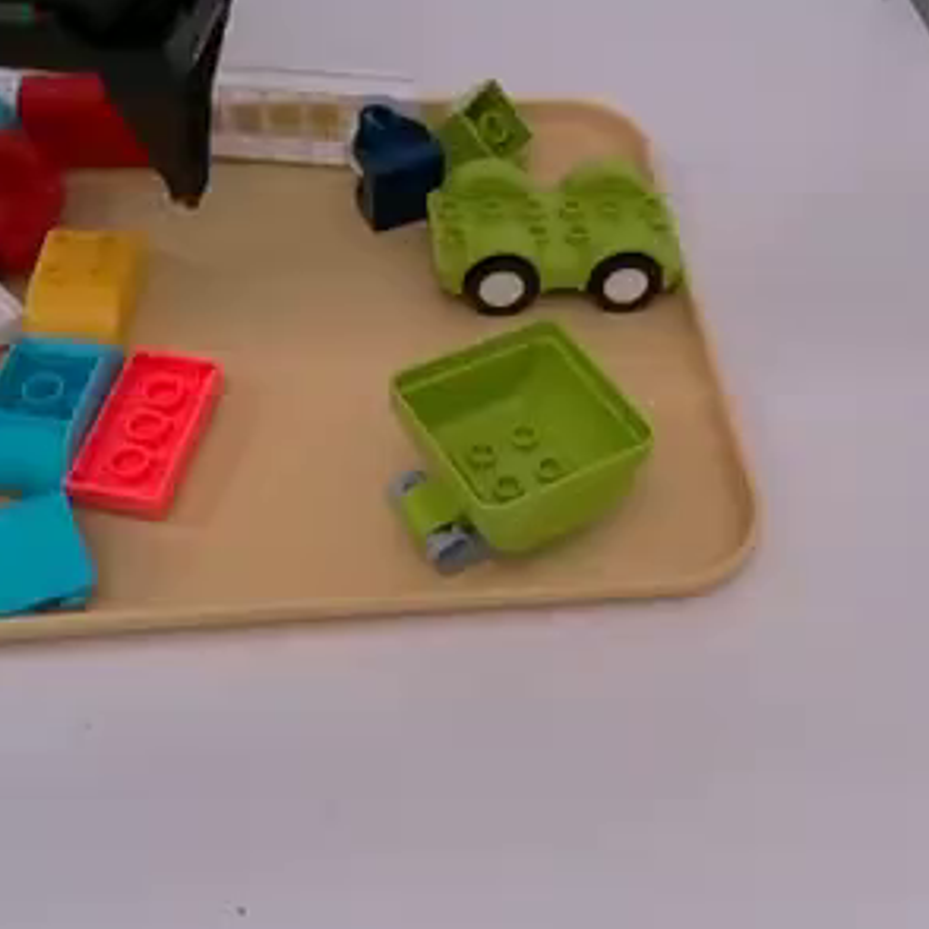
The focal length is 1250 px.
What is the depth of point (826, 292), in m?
0.511
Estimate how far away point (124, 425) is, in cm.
41.0
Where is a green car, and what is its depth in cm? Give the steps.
Position in the image: (513, 241)
Edge pixels: (434, 236), (677, 236)
Apparent span = 677 - 434 = 243 px
True span ≈ 9.4 cm
Depth = focal length · true span / apparent span = 1250 · 9.4 / 243 = 48.4 cm
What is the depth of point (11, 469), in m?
0.394
